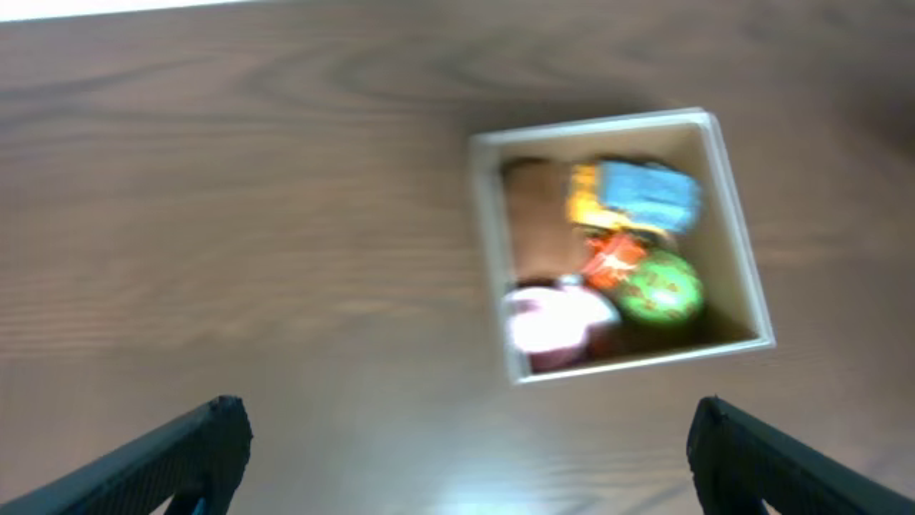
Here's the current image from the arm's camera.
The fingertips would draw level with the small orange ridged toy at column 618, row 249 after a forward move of 11.4 inches.
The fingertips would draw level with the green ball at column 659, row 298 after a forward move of 10.1 inches.
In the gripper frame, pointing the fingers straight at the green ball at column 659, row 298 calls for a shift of 6.5 inches right and 4.9 inches down.
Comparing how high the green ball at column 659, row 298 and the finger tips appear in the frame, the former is higher.
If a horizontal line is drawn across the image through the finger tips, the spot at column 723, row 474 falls below it.
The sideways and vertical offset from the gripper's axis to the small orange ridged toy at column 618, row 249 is 5.3 inches right and 3.8 inches down.
